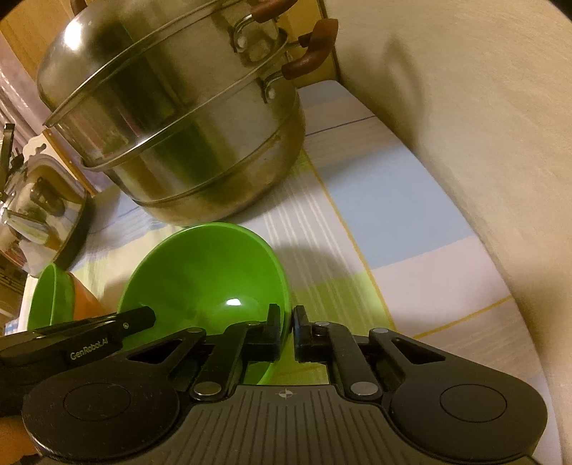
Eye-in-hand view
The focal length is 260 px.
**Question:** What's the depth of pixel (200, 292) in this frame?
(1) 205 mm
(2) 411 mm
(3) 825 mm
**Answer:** 1

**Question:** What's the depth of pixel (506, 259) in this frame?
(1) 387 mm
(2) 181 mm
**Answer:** 2

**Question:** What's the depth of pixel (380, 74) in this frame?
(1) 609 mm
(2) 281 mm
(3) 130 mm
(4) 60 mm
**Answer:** 2

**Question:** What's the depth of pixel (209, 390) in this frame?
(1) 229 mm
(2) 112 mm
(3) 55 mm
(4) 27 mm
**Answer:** 3

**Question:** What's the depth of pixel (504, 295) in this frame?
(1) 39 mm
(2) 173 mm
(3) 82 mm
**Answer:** 2

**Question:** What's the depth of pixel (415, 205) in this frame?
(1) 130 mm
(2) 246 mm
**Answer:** 2

